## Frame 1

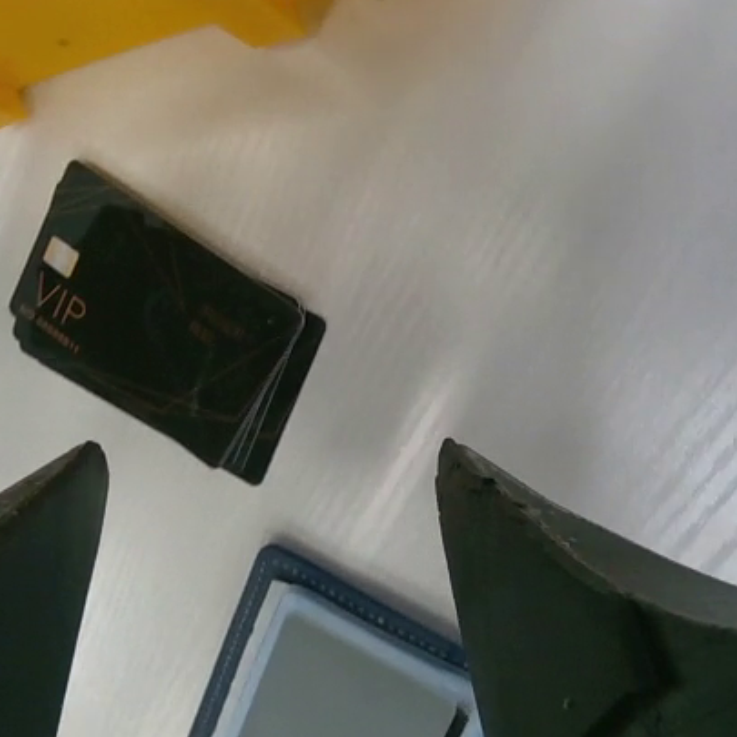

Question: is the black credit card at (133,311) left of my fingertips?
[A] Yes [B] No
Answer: A

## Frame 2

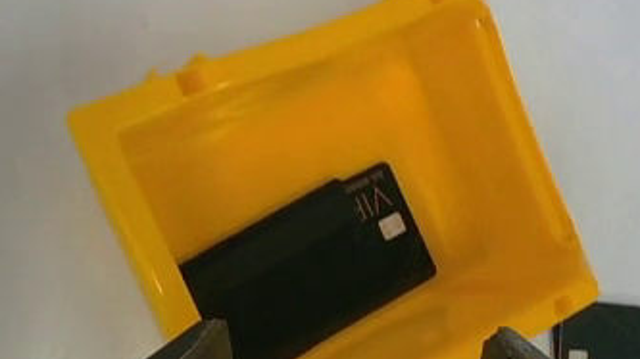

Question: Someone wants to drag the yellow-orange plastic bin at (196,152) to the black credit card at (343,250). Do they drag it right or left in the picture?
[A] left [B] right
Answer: B

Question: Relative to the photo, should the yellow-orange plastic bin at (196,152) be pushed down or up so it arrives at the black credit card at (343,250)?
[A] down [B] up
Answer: A

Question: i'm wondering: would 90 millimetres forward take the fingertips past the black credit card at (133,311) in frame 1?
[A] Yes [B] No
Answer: A

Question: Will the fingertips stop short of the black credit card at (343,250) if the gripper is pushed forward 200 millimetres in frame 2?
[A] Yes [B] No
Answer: B

